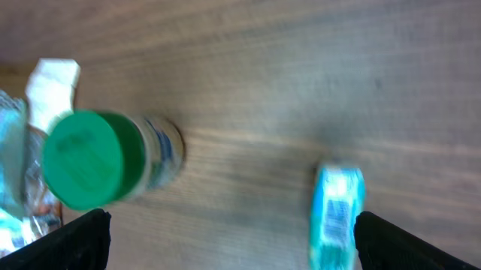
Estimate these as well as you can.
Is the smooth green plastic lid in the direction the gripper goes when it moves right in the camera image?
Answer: no
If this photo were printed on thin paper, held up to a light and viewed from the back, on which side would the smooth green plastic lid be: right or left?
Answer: right
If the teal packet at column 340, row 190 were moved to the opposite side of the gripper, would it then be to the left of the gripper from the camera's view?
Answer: yes
